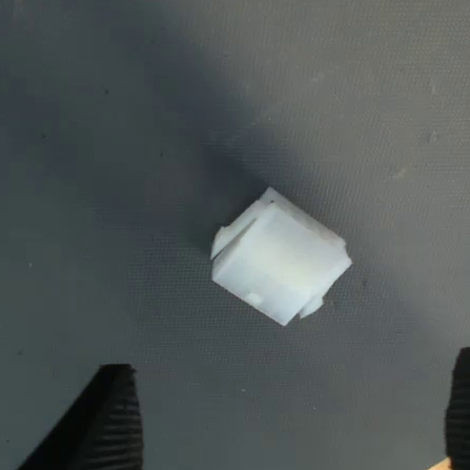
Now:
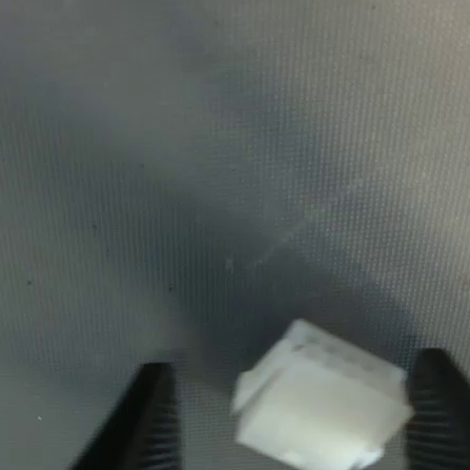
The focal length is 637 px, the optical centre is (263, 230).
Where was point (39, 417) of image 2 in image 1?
[34, 261]
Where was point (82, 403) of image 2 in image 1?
[74, 250]
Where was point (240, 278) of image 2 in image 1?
[219, 150]
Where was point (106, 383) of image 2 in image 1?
[97, 233]
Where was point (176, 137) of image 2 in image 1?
[184, 21]
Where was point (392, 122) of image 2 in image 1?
[351, 30]
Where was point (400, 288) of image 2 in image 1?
[342, 169]
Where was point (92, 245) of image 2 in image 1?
[103, 107]
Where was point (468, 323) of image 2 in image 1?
[389, 202]
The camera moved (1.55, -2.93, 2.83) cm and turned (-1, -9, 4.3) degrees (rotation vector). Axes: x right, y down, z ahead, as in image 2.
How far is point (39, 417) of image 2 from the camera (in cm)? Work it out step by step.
Same point in image 1: (34, 261)
Lens distortion: small
Without the rotation = (34, 261) rotated by (1, 9, -4.3) degrees = (144, 261)
Disparity in y = 261 - 417 = -156 px
Pixels from centre = 261 - 230 = 31 px
Depth = (focal length * move down - pixels from centre * move ahead) / disparity = (637 * (-2.93) - 31 * 2.83) / (-156) = (-1866.41 - 87.73) / (-156) = -1954.14 / (-156) = 12.5 cm
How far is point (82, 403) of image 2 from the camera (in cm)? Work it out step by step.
Same point in image 1: (74, 250)
Lens distortion: small
Without the rotation = (74, 250) rotated by (1, 9, -4.3) degrees = (180, 248)
Disparity in y = 248 - 403 = -155 px
Pixels from centre = 248 - 230 = 18 px
Depth = (focal length * move down - pixels from centre * move ahead) / disparity = (637 * (-2.93) - 18 * 2.83) / (-155) = (-1866.41 - 50.94) / (-155) = -1917.35 / (-155) = 12.4 cm
